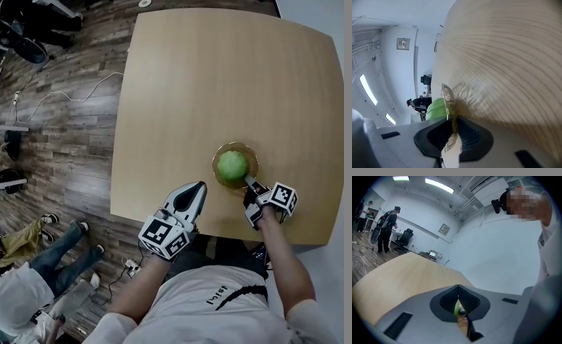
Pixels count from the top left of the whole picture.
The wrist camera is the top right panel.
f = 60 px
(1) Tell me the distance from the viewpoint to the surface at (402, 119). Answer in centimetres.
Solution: about 323.3 centimetres
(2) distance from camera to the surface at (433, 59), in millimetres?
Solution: about 2573 millimetres
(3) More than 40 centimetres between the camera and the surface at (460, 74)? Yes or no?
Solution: no
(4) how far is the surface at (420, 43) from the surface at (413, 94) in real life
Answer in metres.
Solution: about 2.889 metres
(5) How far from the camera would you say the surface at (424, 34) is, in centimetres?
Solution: about 177.8 centimetres
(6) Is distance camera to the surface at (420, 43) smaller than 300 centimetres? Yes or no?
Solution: yes
